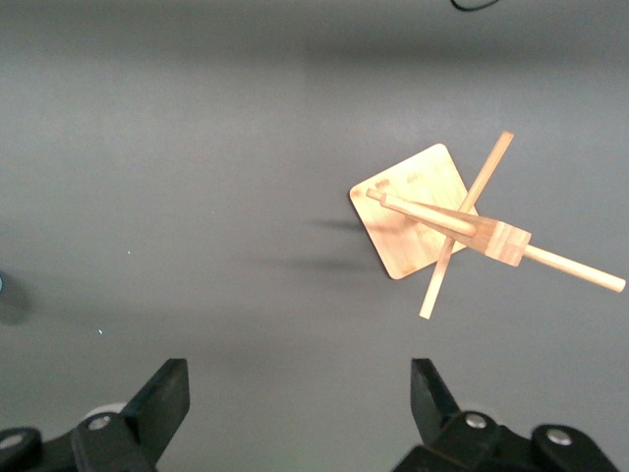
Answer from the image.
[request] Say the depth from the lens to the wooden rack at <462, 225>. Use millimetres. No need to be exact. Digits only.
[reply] 275
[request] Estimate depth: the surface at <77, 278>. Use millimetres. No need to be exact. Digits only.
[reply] 638
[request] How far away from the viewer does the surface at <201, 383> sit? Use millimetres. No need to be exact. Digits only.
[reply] 643
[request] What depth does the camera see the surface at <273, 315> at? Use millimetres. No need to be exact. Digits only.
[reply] 620
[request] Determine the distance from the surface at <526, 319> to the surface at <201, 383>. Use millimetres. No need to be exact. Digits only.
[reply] 539
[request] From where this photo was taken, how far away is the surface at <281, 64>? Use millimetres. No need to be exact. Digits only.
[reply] 575
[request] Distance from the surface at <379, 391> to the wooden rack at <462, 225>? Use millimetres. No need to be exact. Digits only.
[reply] 434
